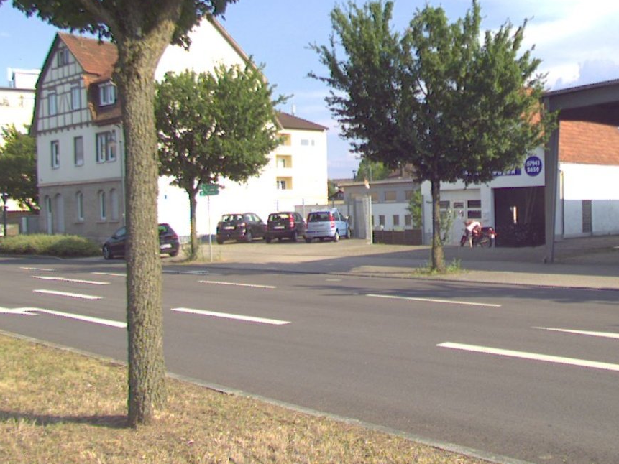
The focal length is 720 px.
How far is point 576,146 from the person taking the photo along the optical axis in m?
33.8

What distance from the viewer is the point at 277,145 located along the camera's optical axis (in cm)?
2734

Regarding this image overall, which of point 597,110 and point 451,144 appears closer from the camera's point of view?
point 451,144

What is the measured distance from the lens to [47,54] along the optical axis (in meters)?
42.9

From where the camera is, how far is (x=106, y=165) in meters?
39.4

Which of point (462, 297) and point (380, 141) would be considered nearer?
point (462, 297)

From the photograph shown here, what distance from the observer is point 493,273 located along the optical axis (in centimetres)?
1851

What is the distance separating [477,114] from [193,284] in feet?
27.2

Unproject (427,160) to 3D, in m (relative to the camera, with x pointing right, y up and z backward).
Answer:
(3.13, 1.84, -18.68)

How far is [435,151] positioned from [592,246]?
1209 centimetres

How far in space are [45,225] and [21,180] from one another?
10.7 metres

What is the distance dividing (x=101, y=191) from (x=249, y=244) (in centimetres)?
872

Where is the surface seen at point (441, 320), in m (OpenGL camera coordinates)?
(1.97, -1.28, -10.50)

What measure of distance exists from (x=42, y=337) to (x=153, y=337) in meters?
1.49

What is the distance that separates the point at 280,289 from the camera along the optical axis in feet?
54.6

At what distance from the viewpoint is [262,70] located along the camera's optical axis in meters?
27.5

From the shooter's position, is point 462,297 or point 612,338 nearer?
point 612,338

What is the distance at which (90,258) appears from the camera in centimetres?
3438

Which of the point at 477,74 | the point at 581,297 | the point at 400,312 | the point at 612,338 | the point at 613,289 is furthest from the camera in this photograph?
the point at 477,74

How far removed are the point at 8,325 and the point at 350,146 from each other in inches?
446

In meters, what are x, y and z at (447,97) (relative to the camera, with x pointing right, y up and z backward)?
(3.44, 3.25, -17.46)

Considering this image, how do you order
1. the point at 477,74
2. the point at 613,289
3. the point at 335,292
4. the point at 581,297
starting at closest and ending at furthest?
1. the point at 581,297
2. the point at 613,289
3. the point at 335,292
4. the point at 477,74

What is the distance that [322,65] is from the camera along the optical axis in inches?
767
